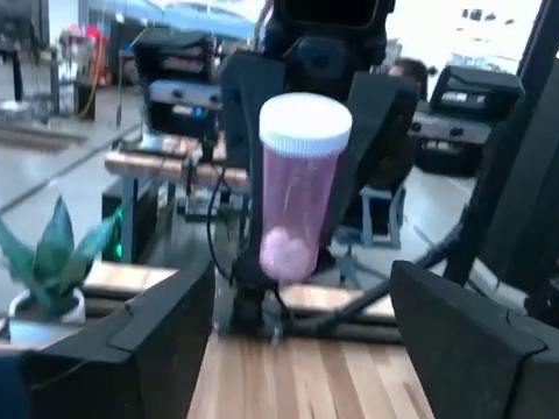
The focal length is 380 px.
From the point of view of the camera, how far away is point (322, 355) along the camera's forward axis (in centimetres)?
67.5

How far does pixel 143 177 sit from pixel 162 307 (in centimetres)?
168.4

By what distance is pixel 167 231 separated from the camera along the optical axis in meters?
2.70

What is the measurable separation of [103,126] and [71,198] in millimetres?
2783

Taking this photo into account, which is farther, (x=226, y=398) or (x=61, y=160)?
(x=61, y=160)

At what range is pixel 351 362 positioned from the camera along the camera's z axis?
668mm

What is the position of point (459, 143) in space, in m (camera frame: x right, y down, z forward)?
(0.094, -0.034, 0.197)

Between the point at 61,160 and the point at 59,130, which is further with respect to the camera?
the point at 59,130

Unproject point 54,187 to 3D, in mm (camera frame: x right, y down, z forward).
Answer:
(-1980, -190, 3276)

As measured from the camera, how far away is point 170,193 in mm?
2757

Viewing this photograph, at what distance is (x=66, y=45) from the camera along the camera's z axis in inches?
198.32

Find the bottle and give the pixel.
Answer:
[297, 187]

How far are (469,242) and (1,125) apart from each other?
18.793 feet

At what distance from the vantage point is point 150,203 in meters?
2.37

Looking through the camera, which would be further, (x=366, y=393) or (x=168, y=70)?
(x=366, y=393)

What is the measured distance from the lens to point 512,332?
0.215 ft

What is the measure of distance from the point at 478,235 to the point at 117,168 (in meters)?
1.45

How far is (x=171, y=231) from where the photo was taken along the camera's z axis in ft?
9.02
